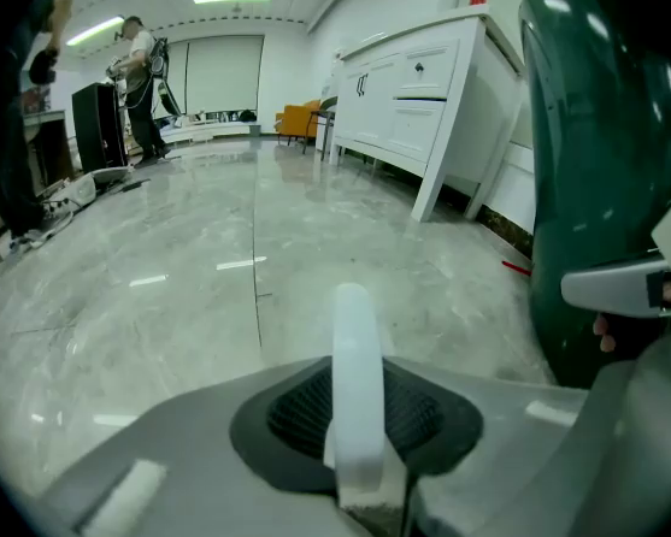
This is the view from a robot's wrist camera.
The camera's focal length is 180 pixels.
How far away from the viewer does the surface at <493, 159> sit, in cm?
55.7 centimeters
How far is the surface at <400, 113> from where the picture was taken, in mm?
555 millimeters
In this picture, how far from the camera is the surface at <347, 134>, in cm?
93.7 centimeters
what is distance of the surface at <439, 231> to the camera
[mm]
574 millimeters
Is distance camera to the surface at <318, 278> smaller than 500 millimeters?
yes
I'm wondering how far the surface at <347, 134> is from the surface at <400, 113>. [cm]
46.6 centimeters
